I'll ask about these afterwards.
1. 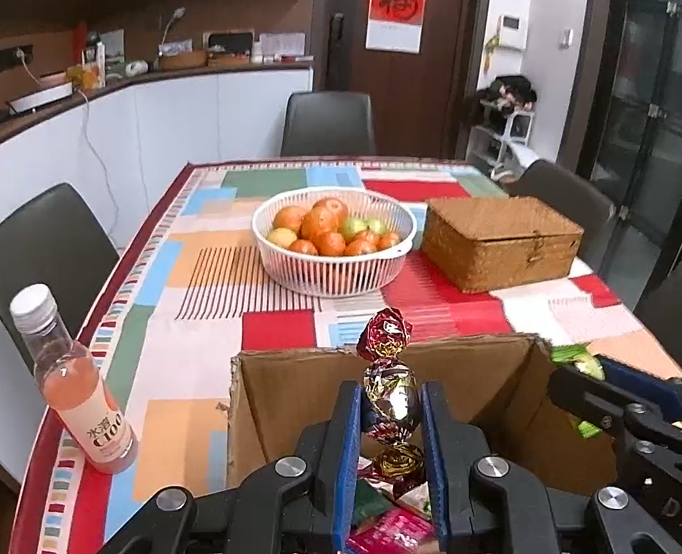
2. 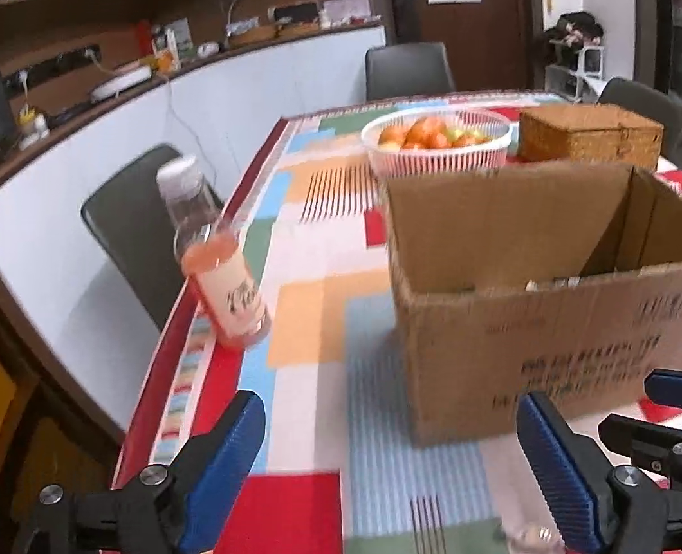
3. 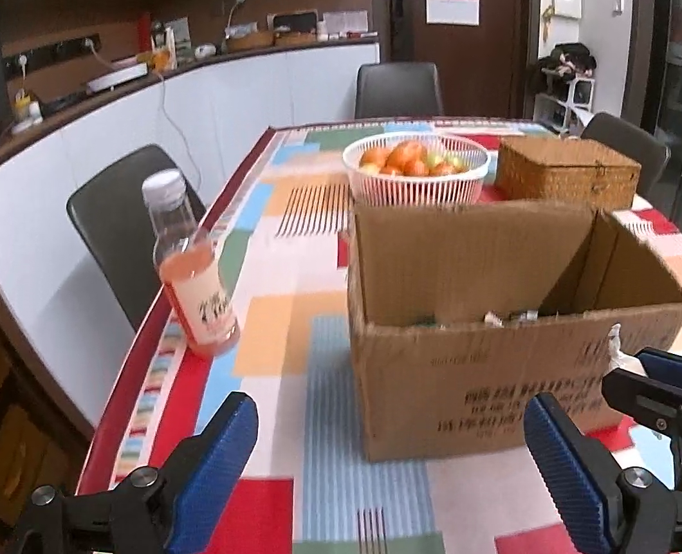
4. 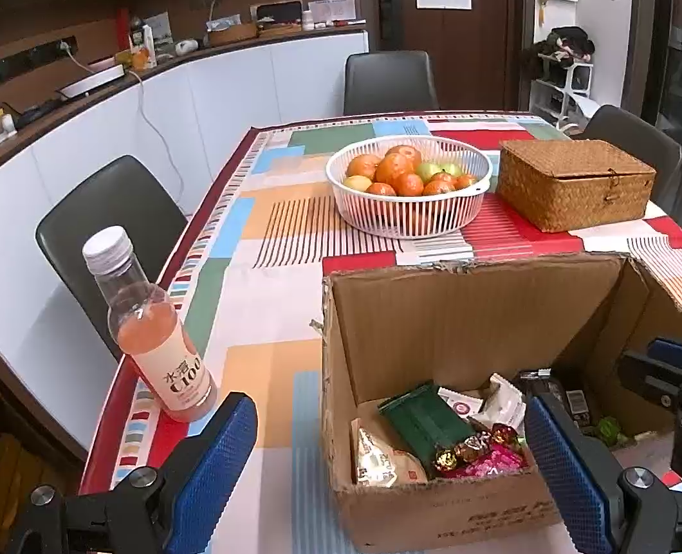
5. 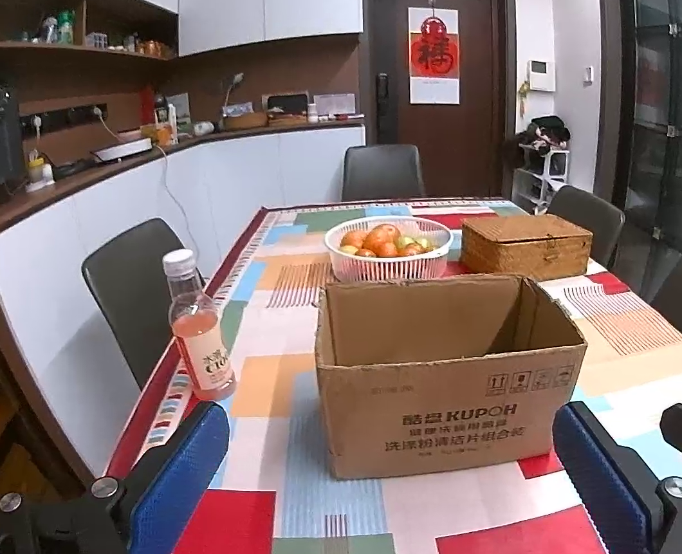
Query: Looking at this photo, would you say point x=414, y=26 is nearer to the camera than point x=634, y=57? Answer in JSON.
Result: {"answer": false}
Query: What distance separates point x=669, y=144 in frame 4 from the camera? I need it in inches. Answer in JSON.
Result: {"answer_in": 22.7}
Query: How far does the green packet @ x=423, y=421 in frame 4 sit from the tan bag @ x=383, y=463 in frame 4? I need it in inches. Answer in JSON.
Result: {"answer_in": 2.9}
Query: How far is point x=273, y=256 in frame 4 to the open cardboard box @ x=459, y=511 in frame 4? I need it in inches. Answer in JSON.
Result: {"answer_in": 17.5}
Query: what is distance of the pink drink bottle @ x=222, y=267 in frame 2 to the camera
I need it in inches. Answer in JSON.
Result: {"answer_in": 13.6}
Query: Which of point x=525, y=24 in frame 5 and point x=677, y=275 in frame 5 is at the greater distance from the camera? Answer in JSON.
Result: {"answer": "point x=525, y=24 in frame 5"}
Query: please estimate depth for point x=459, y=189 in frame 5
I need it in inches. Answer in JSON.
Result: {"answer_in": 103.1}
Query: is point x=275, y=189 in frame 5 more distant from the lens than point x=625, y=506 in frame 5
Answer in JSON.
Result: {"answer": true}
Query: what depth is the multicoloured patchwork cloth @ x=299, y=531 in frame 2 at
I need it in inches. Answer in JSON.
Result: {"answer_in": 9.4}
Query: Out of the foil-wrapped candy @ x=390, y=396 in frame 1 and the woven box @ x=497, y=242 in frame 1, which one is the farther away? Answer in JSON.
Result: {"answer": "woven box"}
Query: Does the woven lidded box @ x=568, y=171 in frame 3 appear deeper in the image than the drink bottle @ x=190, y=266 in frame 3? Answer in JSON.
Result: {"answer": true}
